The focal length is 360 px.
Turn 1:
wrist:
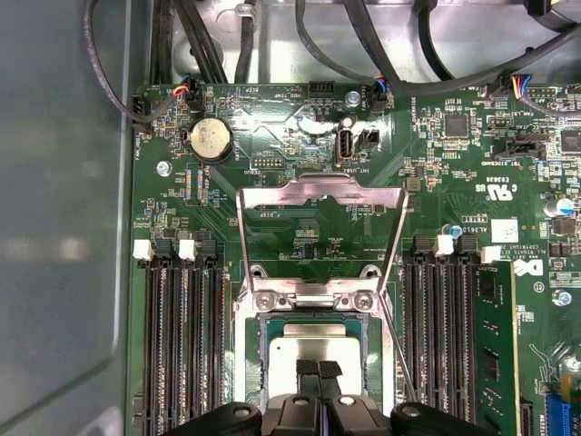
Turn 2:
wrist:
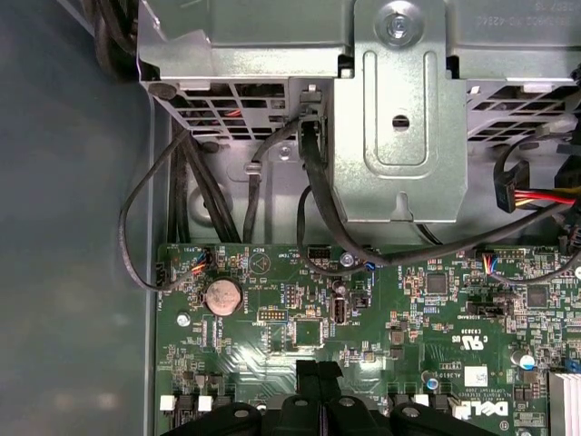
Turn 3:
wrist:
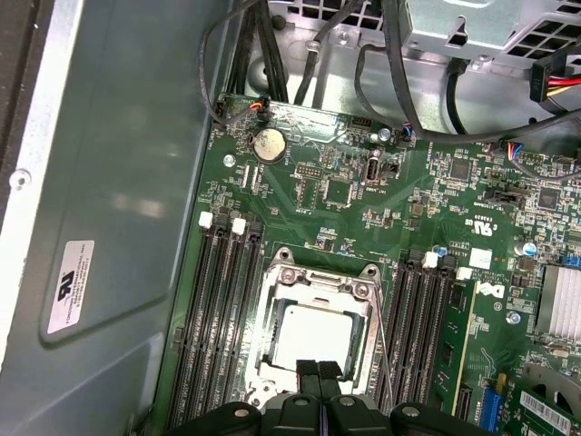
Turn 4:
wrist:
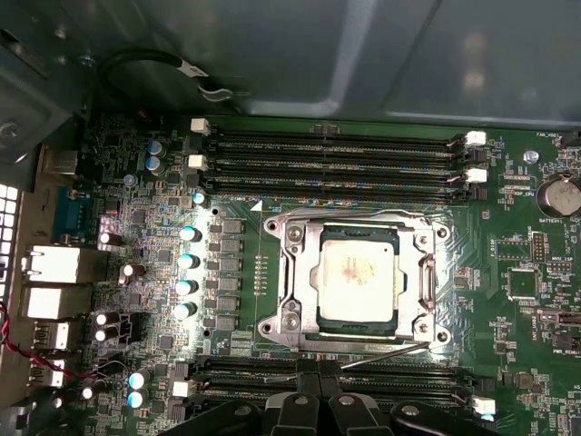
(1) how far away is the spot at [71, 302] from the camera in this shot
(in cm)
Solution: 17.6 cm
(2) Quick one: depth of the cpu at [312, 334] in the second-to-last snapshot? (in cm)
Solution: 21.7 cm
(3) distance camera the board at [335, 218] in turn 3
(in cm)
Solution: 22.9 cm
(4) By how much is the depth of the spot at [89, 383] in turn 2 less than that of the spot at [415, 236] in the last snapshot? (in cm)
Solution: 4.8 cm
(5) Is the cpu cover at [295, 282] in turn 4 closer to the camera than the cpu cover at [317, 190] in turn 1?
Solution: no
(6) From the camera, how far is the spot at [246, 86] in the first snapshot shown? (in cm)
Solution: 18.2 cm
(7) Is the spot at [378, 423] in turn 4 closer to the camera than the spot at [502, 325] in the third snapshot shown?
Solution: yes
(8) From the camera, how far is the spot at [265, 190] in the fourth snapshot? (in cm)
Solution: 20.1 cm
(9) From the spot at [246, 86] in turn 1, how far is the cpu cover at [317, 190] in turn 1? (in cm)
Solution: 8.7 cm
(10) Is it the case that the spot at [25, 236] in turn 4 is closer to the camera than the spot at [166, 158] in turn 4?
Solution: yes
